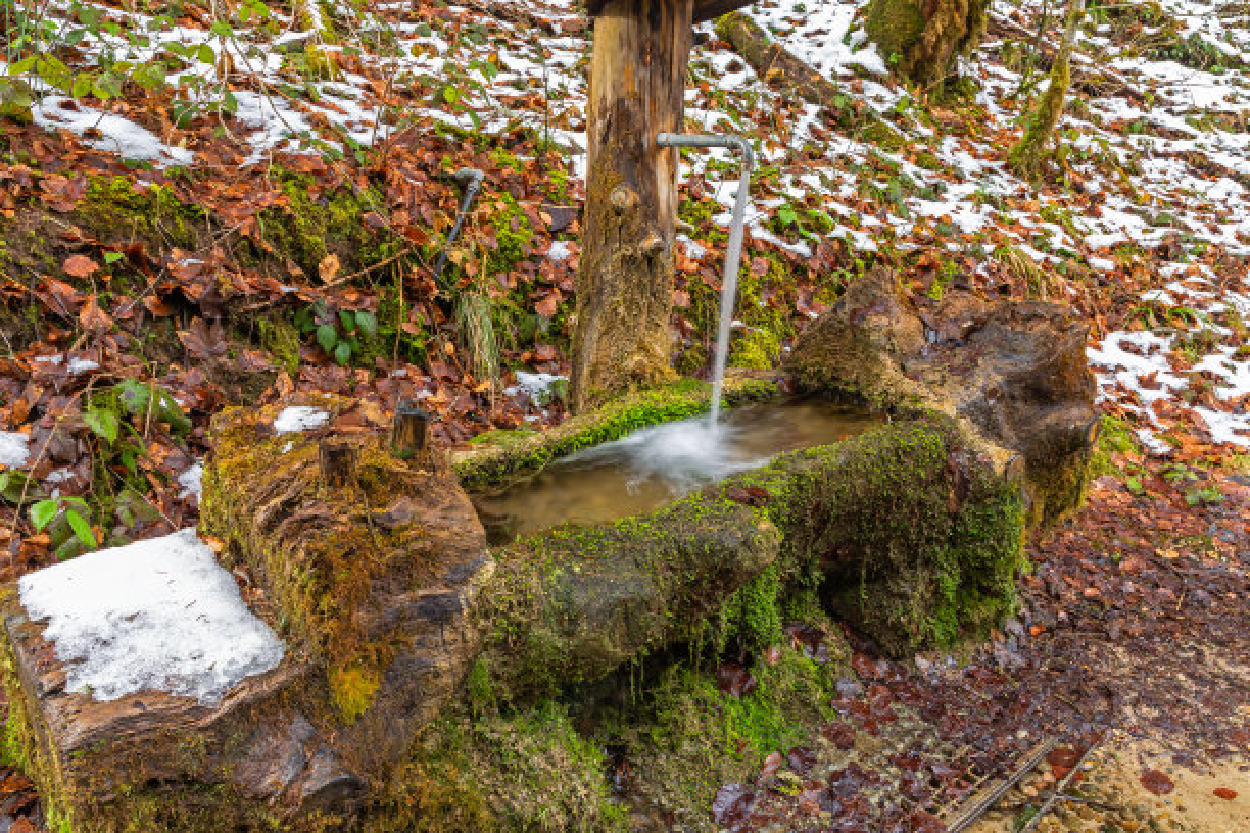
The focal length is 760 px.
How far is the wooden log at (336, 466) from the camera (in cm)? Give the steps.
Edges: (338, 438), (338, 488)
Physical span ≈ 13.6 cm
Span in pixels = 488 − 438 = 50 px
Distance = focal length × physical span / span in pixels = 760 × 13.6 / 50 = 206.7 cm
